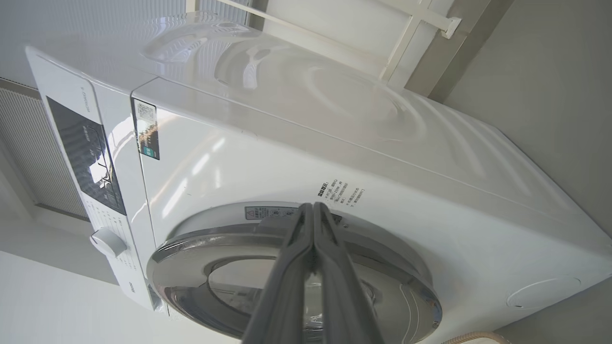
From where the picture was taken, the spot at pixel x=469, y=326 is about 0.39 m away.
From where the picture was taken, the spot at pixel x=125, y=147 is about 0.26 m away.
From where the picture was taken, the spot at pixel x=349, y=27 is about 0.88 m away.
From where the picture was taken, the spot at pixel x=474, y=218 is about 0.26 m away.
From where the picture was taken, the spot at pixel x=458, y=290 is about 0.34 m away.
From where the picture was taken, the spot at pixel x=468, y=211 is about 0.27 m away.
